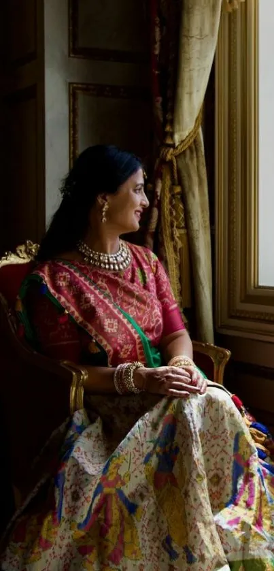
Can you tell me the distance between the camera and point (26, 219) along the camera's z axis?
318 cm

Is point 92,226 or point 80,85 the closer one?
point 92,226

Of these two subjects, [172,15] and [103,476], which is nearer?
[103,476]

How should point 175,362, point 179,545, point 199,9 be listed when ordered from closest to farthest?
1. point 179,545
2. point 175,362
3. point 199,9

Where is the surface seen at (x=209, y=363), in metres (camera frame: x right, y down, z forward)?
(0.23, 0.25, 2.42)

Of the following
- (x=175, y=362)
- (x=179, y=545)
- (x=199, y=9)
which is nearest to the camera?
(x=179, y=545)

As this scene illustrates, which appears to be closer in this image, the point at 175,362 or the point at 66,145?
the point at 175,362

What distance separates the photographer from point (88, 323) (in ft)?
7.10

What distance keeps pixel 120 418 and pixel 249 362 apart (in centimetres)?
87

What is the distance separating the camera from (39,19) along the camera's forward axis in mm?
2936

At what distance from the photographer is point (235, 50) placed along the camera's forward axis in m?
2.81

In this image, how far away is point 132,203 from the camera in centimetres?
226

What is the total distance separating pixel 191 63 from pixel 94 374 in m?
1.23

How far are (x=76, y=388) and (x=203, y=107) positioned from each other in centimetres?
138

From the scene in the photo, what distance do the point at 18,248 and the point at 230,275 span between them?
87cm

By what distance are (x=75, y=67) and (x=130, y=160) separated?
0.85m

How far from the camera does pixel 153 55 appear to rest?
9.22ft

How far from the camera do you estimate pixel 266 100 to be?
9.20 ft

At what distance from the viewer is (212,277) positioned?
2.95 meters

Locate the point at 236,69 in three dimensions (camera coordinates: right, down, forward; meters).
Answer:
(0.37, -0.81, 2.81)

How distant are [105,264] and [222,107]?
0.95 meters

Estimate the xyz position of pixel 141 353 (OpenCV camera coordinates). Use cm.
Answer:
(1, 20, 222)

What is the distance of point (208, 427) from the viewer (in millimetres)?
1943
